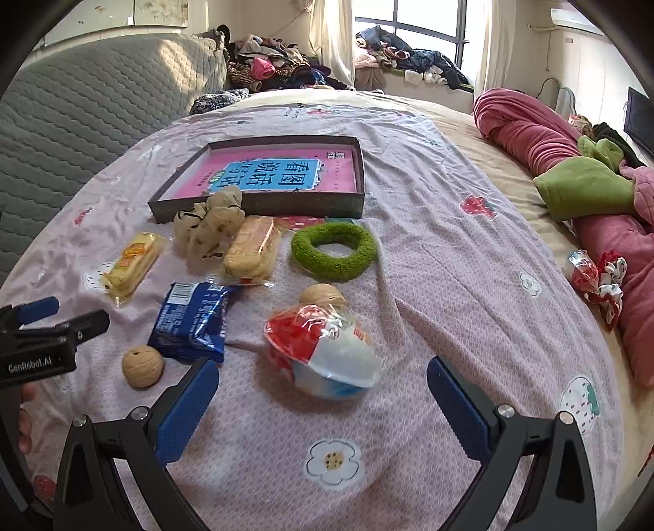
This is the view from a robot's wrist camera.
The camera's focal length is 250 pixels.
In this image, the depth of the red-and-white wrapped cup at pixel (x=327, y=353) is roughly 12.3 centimetres.
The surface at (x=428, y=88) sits 192.4 centimetres from the camera.
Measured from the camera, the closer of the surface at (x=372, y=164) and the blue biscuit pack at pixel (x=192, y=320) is the blue biscuit pack at pixel (x=192, y=320).
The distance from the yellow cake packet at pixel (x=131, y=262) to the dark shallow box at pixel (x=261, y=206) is 16.8 centimetres.
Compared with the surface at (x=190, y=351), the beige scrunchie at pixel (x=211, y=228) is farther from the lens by 6.3 centimetres.
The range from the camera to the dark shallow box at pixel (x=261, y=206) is 28.9 centimetres.
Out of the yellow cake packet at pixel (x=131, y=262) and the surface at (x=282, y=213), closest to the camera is the yellow cake packet at pixel (x=131, y=262).
